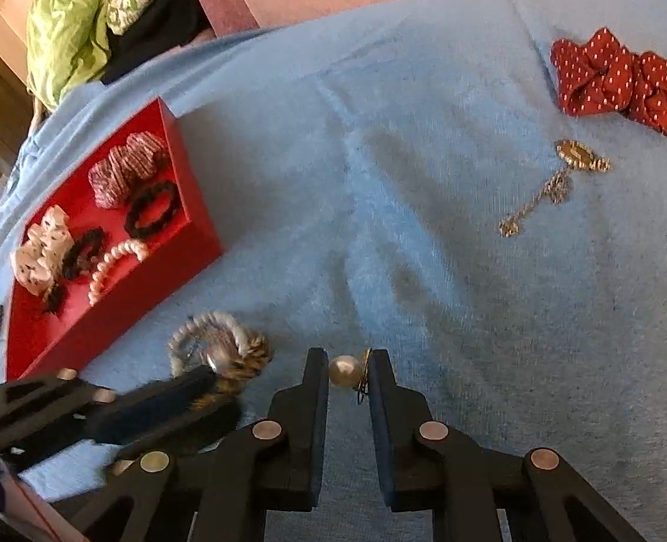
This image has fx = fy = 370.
the spot at pixel (209,79) distance from lens: 38.3 cm
camera depth of the spot at pixel (493,312): 14.4 cm
the spot at pixel (521,172) depth estimate: 17.1 cm
spatial distance the spot at pixel (119,425) to the spot at pixel (521,172): 21.6 cm
the spot at pixel (119,425) camera depth: 10.4 cm
depth of the spot at pixel (363,322): 16.5 cm
the spot at pixel (516,27) depth estimate: 23.5 cm
